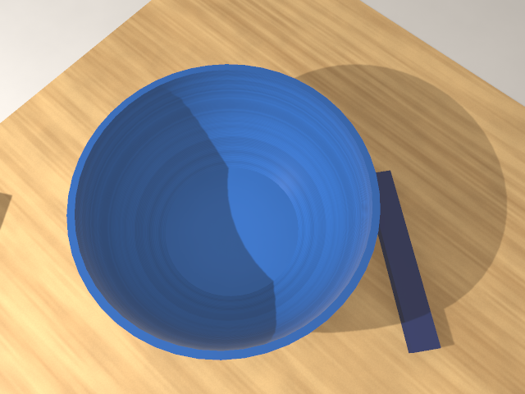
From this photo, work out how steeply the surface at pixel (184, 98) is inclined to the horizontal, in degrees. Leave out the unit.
79
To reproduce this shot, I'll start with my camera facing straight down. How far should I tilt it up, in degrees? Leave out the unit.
20
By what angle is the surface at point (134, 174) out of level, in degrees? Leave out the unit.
57
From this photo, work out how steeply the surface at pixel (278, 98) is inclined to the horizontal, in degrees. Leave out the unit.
80
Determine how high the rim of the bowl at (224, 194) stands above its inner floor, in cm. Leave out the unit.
6.9
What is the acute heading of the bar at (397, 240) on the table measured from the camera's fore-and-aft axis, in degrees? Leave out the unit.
10
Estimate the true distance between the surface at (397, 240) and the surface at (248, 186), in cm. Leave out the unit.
11.0
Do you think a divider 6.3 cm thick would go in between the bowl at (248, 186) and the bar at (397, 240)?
Nope
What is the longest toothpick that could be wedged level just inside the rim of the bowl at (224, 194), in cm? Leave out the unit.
16.3
